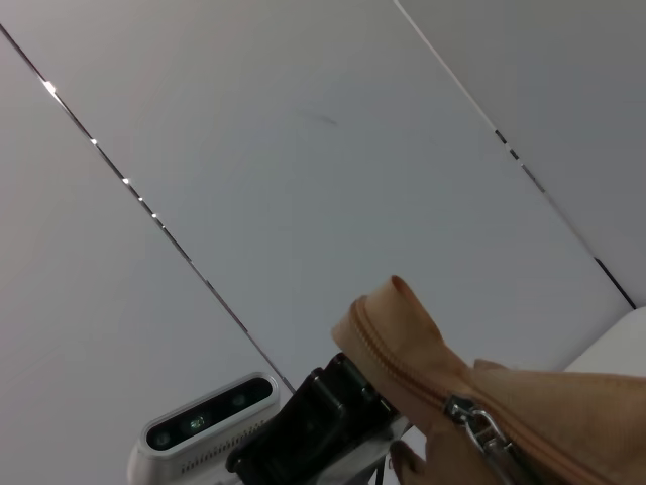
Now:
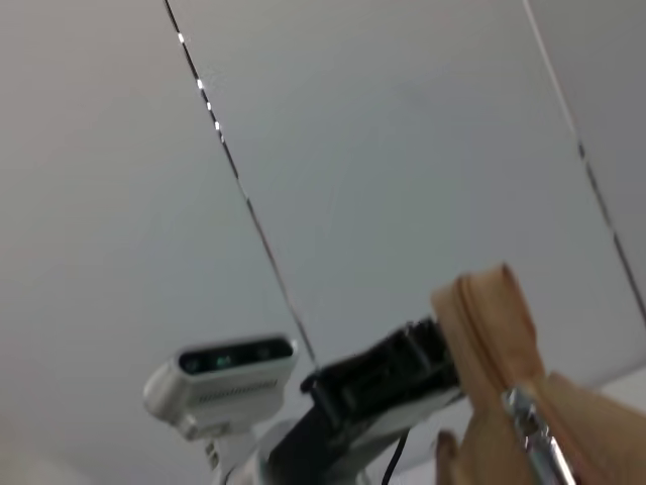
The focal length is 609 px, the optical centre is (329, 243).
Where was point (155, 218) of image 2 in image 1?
[113, 318]
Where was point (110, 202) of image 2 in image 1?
[64, 315]
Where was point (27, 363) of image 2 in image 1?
out of view
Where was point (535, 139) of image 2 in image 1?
[452, 139]
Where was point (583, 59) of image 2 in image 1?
[471, 54]
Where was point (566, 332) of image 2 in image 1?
[538, 309]
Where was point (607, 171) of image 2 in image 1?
[526, 148]
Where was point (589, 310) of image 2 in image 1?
[553, 282]
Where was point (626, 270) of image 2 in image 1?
[574, 234]
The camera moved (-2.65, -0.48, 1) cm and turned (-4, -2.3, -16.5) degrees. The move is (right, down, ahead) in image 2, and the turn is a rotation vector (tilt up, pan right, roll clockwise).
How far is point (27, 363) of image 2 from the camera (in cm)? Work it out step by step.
In image 1: out of view, so can't triangulate
Estimated depth ≈ 70.2 cm
